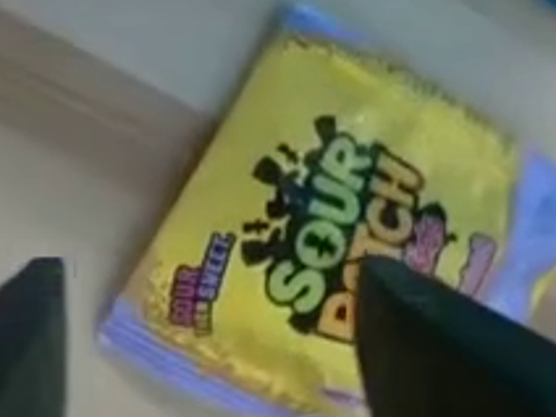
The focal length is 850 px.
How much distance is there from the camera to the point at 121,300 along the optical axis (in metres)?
0.160

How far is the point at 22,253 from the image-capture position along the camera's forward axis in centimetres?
15.5

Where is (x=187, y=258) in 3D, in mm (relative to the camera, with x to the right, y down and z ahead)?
(-17, 9, 157)

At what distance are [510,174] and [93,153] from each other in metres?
0.083

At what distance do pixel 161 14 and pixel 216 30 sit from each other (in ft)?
0.036

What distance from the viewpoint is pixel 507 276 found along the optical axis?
0.177 meters

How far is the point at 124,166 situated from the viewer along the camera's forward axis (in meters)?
0.159

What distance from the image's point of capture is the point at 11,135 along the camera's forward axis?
0.150 m

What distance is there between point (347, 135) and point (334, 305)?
3.2 cm

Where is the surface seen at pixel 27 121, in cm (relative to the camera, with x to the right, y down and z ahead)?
(-4.6, -1.6, 15.1)

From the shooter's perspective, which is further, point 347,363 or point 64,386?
point 347,363

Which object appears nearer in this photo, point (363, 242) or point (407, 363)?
point (407, 363)

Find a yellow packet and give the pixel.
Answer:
(352, 258)

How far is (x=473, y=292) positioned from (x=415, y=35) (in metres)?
0.051

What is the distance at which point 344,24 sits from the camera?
6.66 inches

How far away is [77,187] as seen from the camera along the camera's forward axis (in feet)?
0.512

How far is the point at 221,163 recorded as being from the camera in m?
0.157
